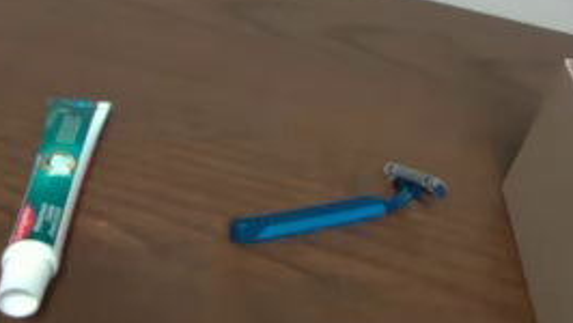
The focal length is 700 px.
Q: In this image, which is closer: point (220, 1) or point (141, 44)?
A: point (141, 44)
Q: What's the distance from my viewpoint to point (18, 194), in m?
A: 0.333
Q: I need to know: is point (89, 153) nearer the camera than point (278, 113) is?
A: yes
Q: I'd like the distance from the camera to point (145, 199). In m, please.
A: 0.350
